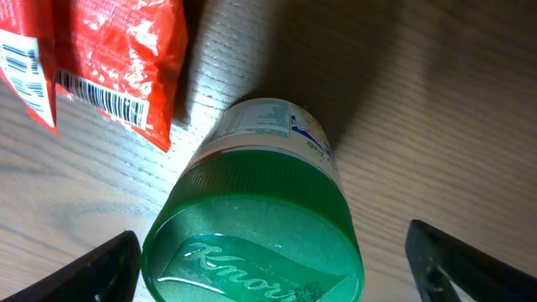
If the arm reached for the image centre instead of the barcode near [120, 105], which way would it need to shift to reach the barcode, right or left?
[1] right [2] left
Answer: 2
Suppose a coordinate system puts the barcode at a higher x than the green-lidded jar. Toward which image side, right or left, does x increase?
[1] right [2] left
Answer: 2
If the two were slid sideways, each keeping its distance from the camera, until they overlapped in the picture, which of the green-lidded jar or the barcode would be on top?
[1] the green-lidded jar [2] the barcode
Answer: 1
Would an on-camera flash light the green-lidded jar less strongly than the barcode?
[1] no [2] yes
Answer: 1
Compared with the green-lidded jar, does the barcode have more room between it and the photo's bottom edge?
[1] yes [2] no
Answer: 1
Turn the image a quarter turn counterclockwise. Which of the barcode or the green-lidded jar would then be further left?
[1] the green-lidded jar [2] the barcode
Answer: 2
